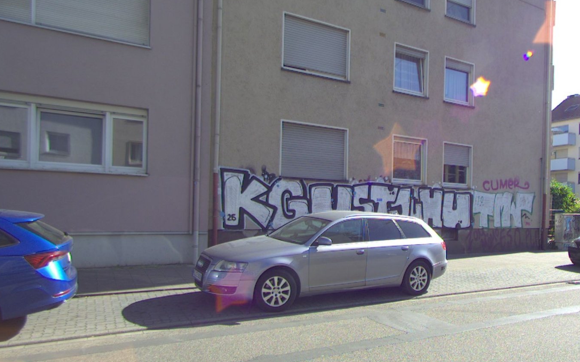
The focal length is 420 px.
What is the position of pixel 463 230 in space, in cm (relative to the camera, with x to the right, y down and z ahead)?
(602, 165, 1408)

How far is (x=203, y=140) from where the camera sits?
1045cm

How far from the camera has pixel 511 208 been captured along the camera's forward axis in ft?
49.9

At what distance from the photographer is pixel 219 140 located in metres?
10.7

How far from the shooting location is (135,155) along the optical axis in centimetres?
1015

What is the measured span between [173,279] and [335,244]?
3.34m

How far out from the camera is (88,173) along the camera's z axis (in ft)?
31.0

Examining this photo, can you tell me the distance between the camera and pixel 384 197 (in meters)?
12.6

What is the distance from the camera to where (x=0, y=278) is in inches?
199

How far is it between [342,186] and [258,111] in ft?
10.1

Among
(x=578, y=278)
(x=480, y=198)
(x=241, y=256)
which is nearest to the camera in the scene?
(x=241, y=256)

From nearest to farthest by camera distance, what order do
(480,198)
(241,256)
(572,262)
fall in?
1. (241,256)
2. (572,262)
3. (480,198)

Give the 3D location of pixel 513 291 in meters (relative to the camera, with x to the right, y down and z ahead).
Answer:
(4.29, 2.04, 7.63)

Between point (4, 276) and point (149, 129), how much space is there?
17.5 ft

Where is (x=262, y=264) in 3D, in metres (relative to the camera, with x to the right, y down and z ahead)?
(-0.40, 1.20, 6.28)

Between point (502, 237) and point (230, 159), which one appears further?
point (502, 237)

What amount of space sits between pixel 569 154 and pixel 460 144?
41.9 m

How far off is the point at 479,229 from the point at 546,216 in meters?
6.63

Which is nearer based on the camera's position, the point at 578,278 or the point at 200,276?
the point at 200,276

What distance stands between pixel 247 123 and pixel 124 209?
3482 millimetres

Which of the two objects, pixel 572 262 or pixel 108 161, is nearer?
pixel 108 161

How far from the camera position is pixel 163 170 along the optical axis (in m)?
10.1

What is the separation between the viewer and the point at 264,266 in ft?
20.7
